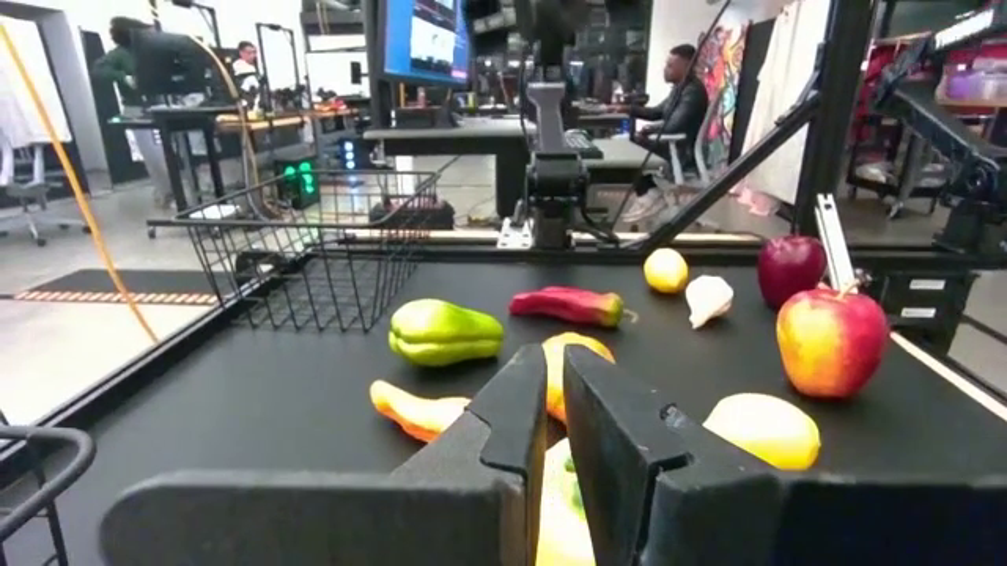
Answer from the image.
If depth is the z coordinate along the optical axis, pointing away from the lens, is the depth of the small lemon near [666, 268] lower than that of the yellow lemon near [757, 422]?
No.

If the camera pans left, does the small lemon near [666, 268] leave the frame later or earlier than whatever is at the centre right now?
Earlier.

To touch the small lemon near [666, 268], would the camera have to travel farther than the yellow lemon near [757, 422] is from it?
Yes.

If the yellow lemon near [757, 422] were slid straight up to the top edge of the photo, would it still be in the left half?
No.

